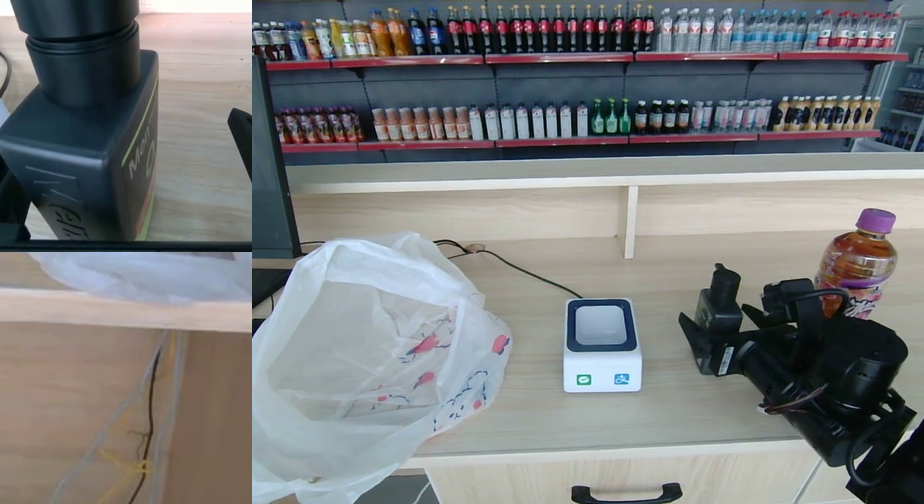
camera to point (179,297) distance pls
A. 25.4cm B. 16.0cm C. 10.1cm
A
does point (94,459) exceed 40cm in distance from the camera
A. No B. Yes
B
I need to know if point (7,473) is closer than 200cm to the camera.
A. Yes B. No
A
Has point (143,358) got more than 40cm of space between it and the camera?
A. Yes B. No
A
